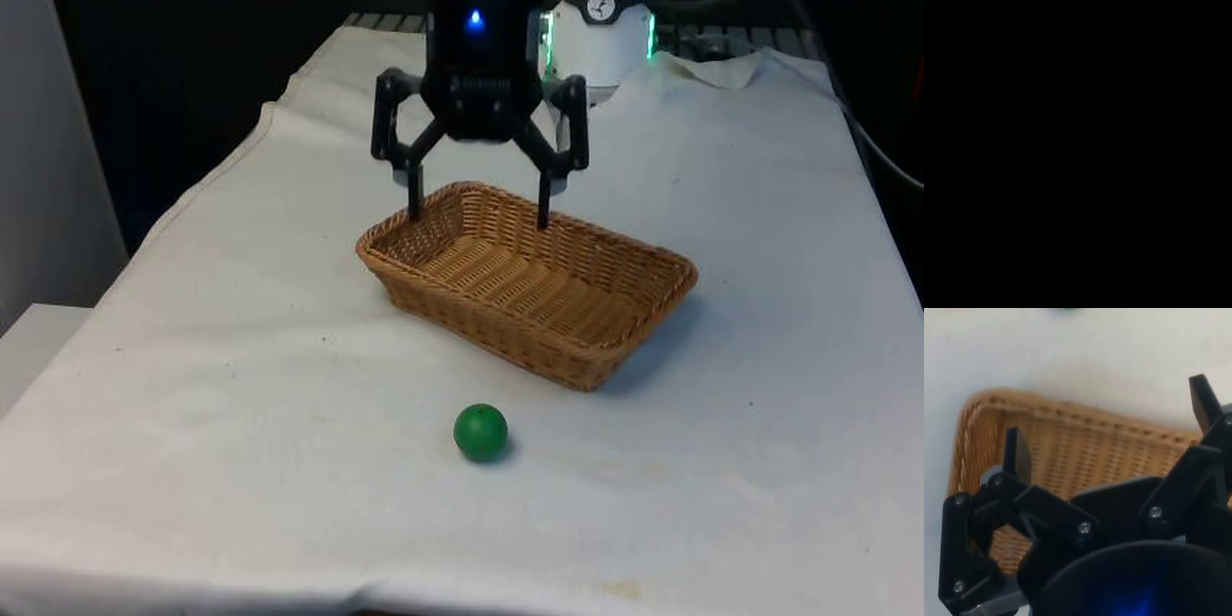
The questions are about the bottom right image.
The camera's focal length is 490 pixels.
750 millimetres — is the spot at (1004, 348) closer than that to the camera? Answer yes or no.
Yes

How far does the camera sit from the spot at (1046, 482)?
The distance between the lens and the spot at (1046, 482) is 471 millimetres.

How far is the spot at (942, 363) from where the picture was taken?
The depth at the spot at (942, 363) is 423 millimetres.

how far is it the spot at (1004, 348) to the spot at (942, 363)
Measured in 3D, the distance from the spot at (1004, 348) to the spot at (942, 363) is 56 millimetres.

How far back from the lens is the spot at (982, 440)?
Relative to the camera, the spot at (982, 440) sits at a depth of 416 millimetres.

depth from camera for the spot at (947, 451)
The camera is separated from the spot at (947, 451) by 464 millimetres.

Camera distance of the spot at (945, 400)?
The depth of the spot at (945, 400) is 440 millimetres.

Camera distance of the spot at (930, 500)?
The camera's distance to the spot at (930, 500) comes out to 490 millimetres.

